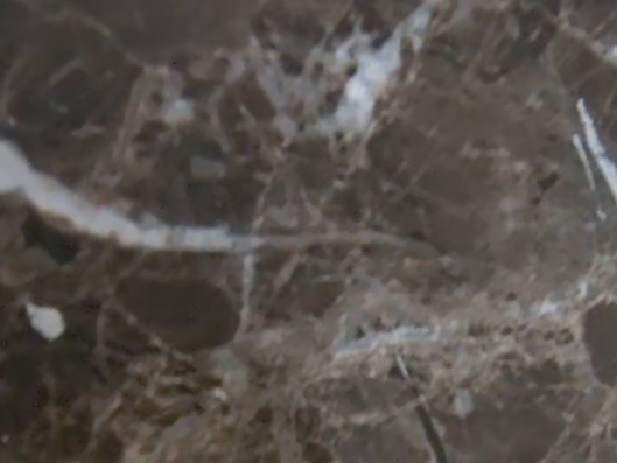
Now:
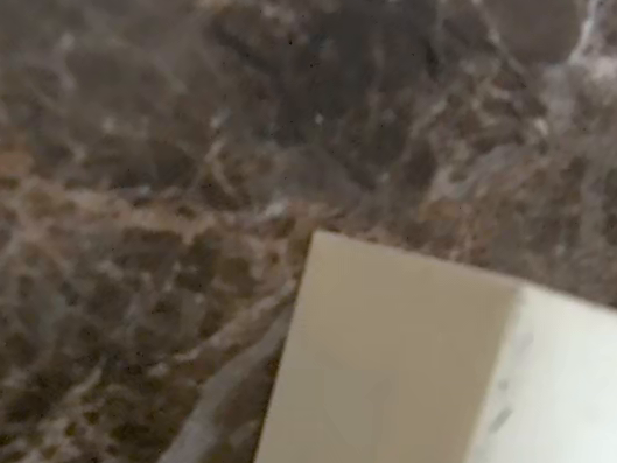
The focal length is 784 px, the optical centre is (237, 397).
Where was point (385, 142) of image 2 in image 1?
[70, 440]
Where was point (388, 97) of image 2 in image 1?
[65, 407]
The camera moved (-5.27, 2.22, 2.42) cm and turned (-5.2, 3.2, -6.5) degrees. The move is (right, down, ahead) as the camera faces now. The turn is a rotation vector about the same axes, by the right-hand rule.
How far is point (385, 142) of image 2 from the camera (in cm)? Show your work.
In image 1: (70, 440)
Lens distortion: small, but non-square pixels can throw off triangulation
Depth by eye ≈ 10.0 cm
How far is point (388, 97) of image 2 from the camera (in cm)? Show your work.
In image 1: (65, 407)
Lens distortion: small, but non-square pixels can throw off triangulation
Depth by eye ≈ 9.9 cm
